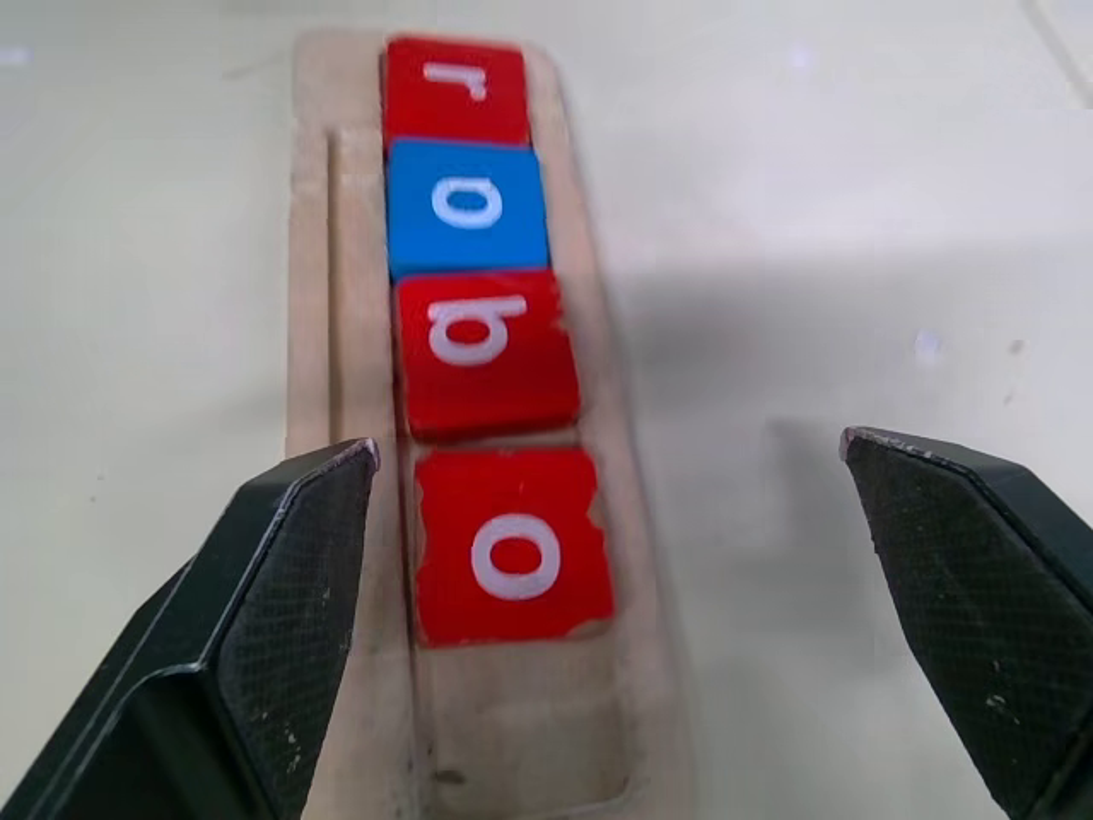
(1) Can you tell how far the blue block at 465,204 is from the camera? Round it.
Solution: 13 cm
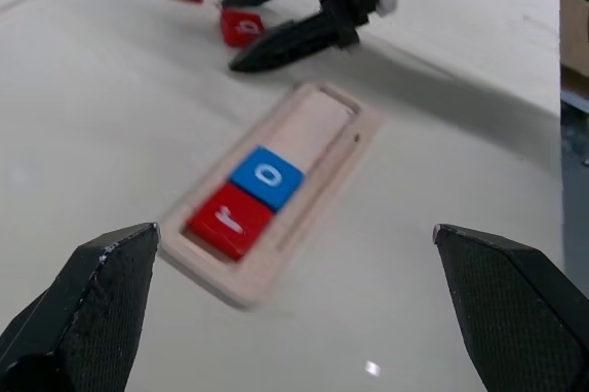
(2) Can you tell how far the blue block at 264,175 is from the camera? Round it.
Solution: 21 cm
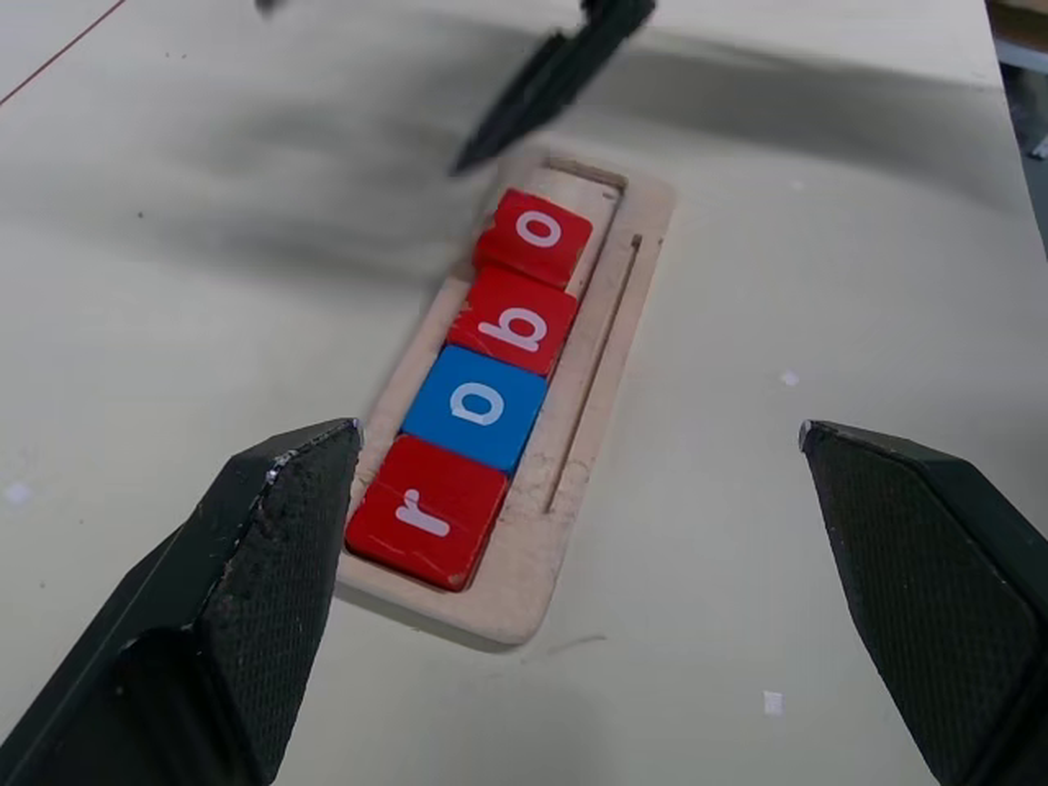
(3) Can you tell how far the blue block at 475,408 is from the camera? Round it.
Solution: 17 cm
